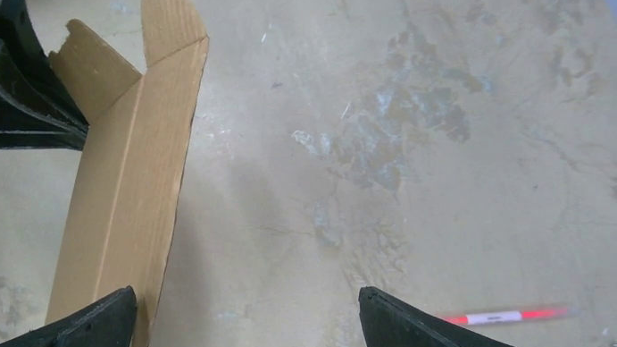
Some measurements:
To widen the gripper's gap from the cardboard at 136,106, is a move to the left or to the right needed? Answer: Right
Would moving the gripper ahead by 18 centimetres carry its fingertips past the cardboard at 136,106? Reply YES or NO. Answer: YES
